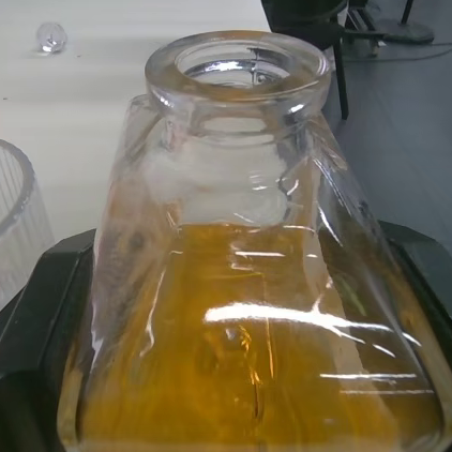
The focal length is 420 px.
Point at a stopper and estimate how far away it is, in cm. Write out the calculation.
Location: (48, 39)
Edge pixels: (36, 38), (66, 38)
Span in the image = 66 - 36 = 30 px
Real span ≈ 3.1 cm
Distance = focal length × real span / span in the image = 420 × 3.1 / 30 = 43.4 cm
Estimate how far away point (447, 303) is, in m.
0.061
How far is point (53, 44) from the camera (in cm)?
44.1
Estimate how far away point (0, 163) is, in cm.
15.2
